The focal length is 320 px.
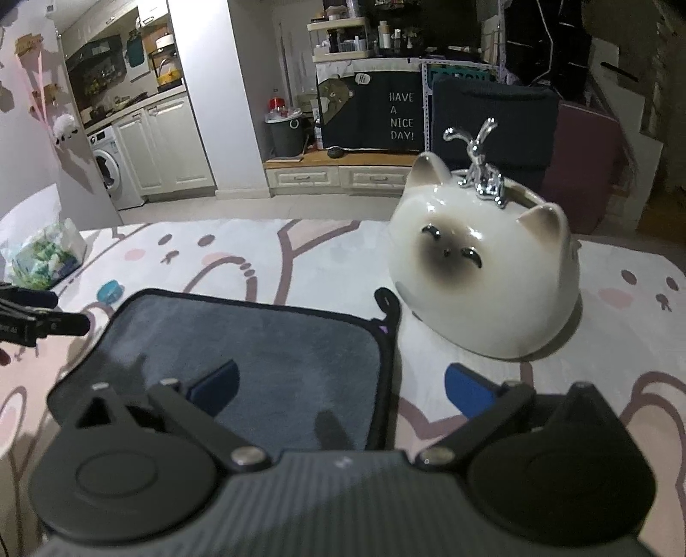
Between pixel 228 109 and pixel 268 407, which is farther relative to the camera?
pixel 228 109

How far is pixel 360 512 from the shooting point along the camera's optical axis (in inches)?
1.66

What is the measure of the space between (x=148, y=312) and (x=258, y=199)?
1.935m

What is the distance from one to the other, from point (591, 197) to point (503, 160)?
968mm

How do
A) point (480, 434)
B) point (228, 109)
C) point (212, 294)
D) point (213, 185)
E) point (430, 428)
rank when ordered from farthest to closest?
point (213, 185) > point (228, 109) > point (212, 294) > point (430, 428) > point (480, 434)

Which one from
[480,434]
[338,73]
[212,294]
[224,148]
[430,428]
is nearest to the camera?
[480,434]

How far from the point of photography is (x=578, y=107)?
3.274 feet

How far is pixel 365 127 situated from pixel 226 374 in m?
1.863

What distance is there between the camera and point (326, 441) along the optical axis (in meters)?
0.182

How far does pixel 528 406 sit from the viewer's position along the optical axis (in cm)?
7.5

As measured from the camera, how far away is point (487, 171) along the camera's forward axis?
18.9 centimetres

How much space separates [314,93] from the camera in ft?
6.275

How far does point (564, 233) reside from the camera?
160 millimetres

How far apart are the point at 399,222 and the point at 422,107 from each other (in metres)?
1.622

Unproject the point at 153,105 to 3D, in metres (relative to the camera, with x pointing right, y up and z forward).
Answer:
(-1.355, 1.323, 1.686)

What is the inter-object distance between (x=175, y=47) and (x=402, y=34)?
4.990 feet

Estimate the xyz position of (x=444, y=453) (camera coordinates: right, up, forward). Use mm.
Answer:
(21, -33, 56)

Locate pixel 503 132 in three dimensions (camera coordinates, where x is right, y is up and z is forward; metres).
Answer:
(0.451, 0.448, 0.736)

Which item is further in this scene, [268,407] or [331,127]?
[331,127]

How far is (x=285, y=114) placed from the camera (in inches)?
69.21

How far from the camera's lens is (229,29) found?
4.131ft

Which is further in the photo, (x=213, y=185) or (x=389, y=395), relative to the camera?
(x=213, y=185)

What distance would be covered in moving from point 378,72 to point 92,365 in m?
1.792
